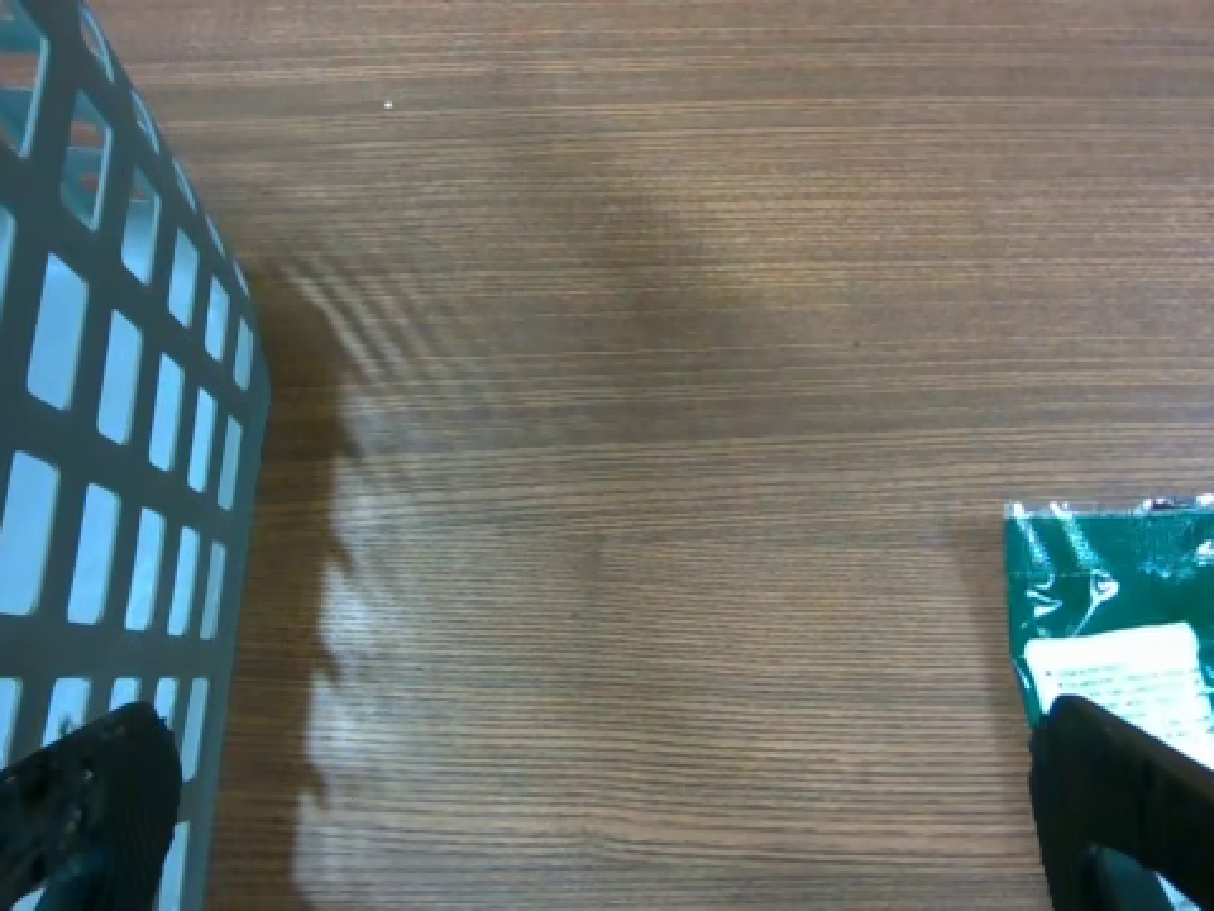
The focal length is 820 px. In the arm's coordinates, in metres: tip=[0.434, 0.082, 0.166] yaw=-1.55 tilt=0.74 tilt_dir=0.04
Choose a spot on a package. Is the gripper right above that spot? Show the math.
Package: at (1212, 636)
Going straight down, the gripper lands at: (614, 718)
Offset right in the image ~ 0.195 m
Offset up in the image ~ 0.026 m
Image right, in the arm's axes = (cos(yaw), sin(yaw)) = (cos(-1.55), sin(-1.55)) = (0.021, -1.000)
Image up, in the arm's axes = (-sin(yaw), cos(yaw)) = (1.000, 0.021)
Move = offset right * image right + offset up * image up = 0.195 * (0.021, -1.000) + 0.026 * (1.000, 0.021) = (0.030, -0.194) m
Target = tip + move = (0.434, 0.082) + (0.030, -0.194) = (0.464, -0.112) m
Distance to move = sqrt(0.030**2 + (-0.194)**2) = 0.196 m
Lined up (within 0.02 m)? 0.196 >= 0.02, so no
